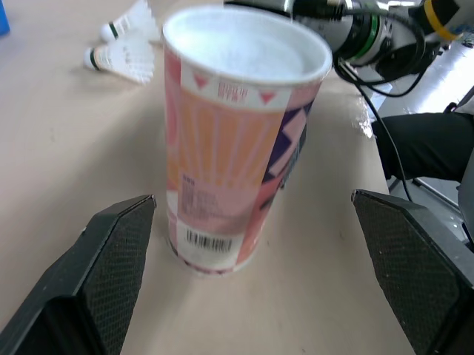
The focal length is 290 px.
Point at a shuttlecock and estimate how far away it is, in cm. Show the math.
Pixel: (127, 57)
Edges: (99, 46), (153, 62)
Apparent size = √((153 - 99)² + (62 - 46)²) = 56 px
Real size ≈ 6.2 cm
Distance from the camera = focal length · real size / apparent size = 290 · 6.2 / 56 = 32.1 cm
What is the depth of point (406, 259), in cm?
7.1
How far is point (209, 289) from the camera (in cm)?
18.3
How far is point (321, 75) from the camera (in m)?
0.11
